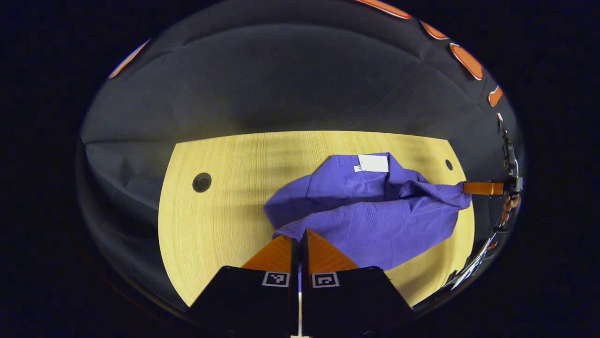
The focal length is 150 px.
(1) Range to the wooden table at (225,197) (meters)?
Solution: The camera is 0.321 meters from the wooden table at (225,197).
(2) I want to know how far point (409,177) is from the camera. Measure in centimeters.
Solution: Around 36.8 centimeters.
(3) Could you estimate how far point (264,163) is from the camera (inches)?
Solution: Estimated at 14.7 inches.
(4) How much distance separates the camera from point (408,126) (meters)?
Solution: Approximately 0.393 meters.
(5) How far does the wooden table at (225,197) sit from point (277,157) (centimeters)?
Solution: That's roughly 17.5 centimeters.
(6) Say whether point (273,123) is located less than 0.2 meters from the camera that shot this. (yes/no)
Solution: No
